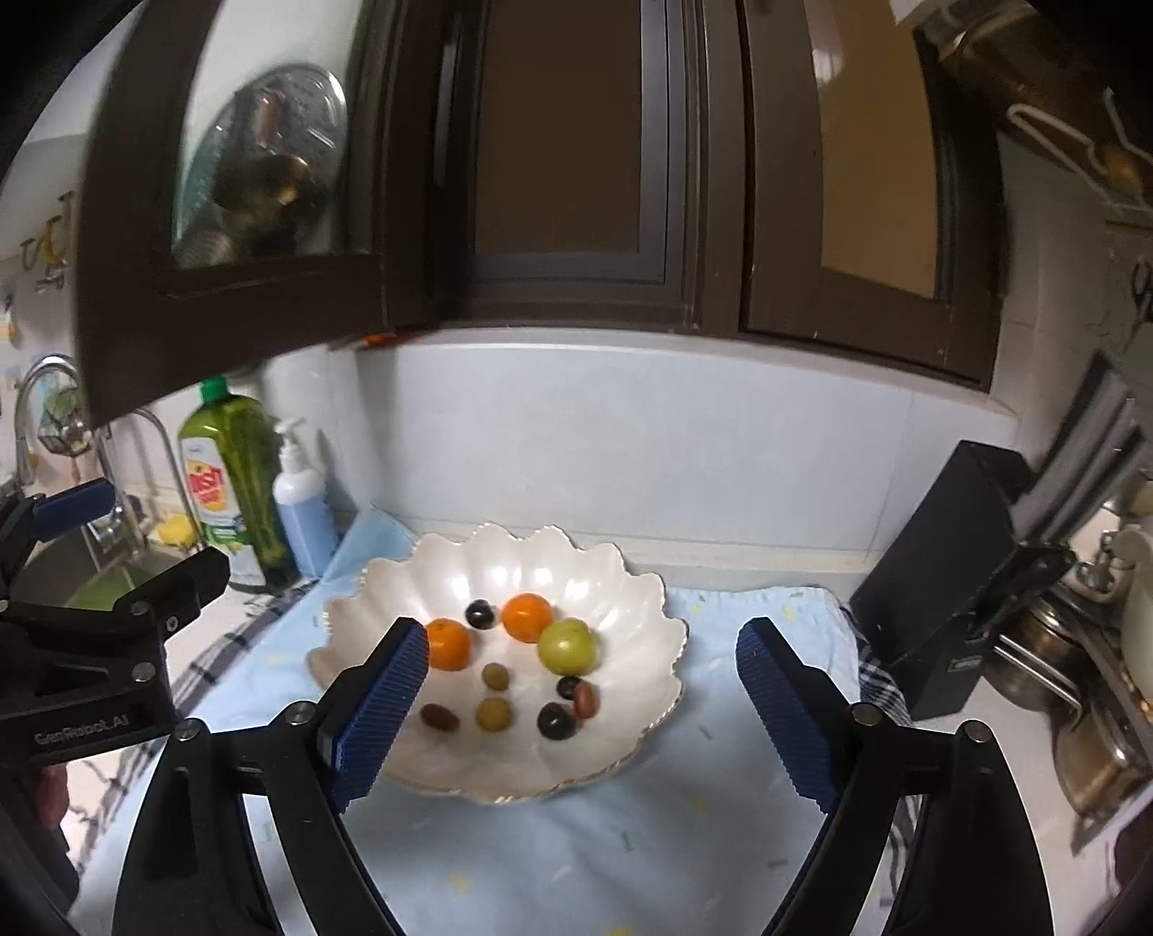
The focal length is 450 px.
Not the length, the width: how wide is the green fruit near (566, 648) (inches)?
approx. 1.8 in

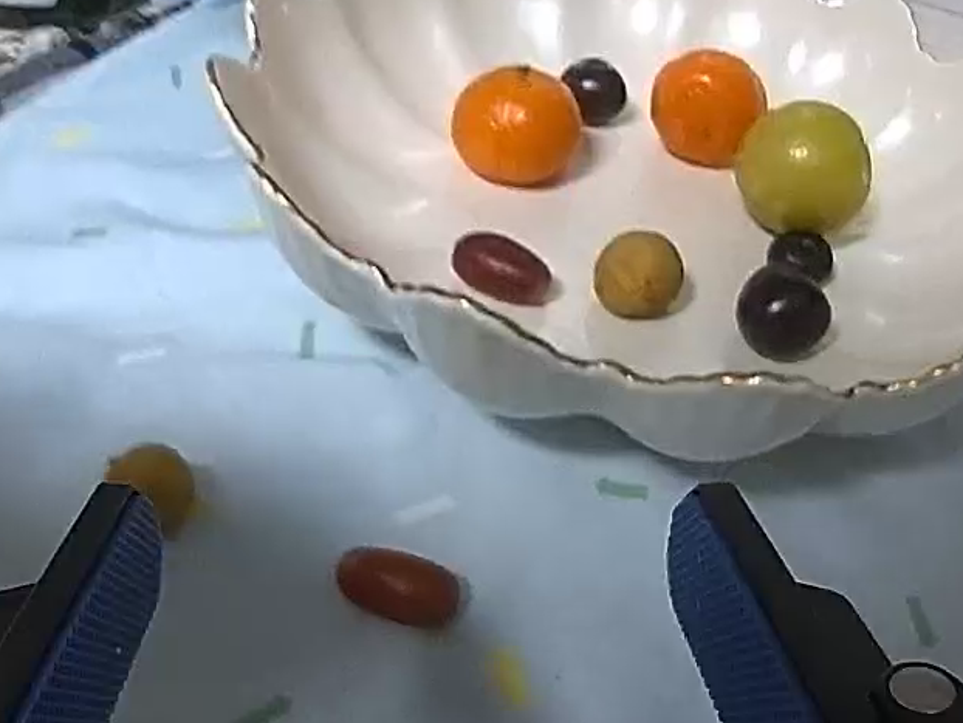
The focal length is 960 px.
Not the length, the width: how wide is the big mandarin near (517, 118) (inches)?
approx. 1.8 in

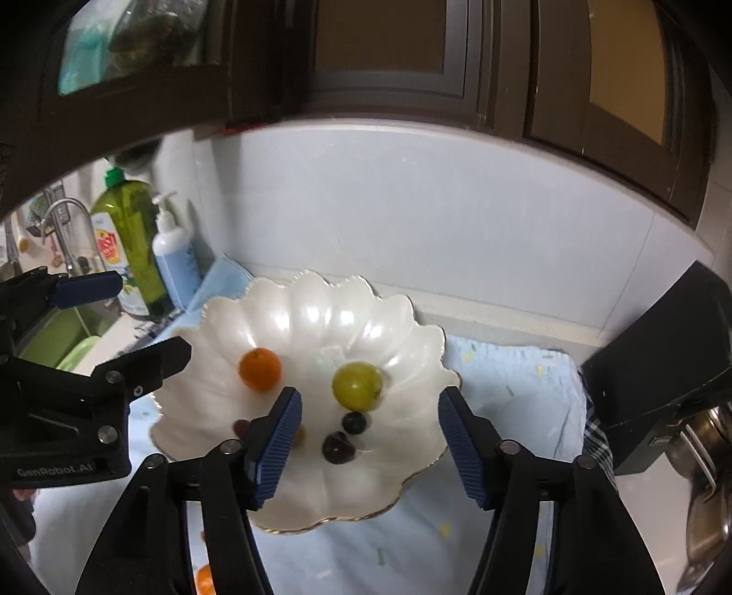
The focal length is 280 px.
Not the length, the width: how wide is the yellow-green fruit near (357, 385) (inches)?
approx. 1.8 in

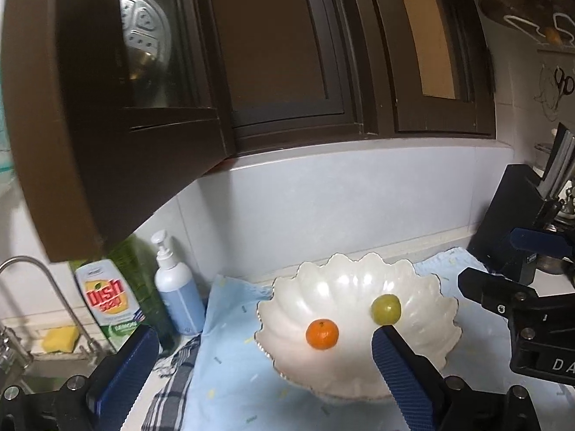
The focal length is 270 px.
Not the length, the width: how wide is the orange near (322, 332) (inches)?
approx. 1.8 in

